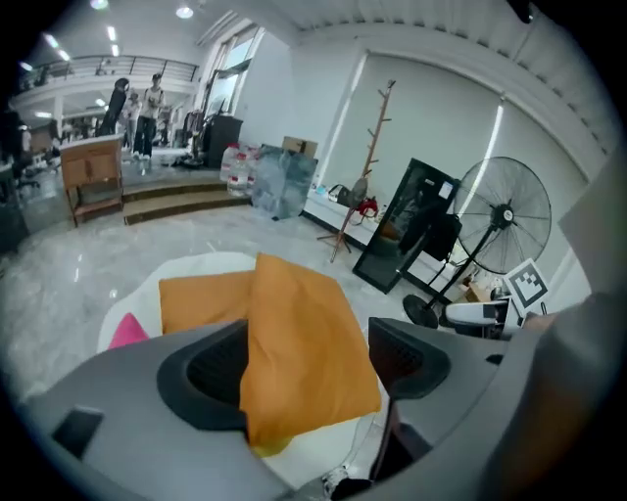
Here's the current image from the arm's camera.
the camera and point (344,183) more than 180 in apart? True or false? false
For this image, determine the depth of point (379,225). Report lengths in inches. about 44.1 in
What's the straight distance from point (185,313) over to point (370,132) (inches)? about 63.1 in
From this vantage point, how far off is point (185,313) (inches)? about 12.2 in
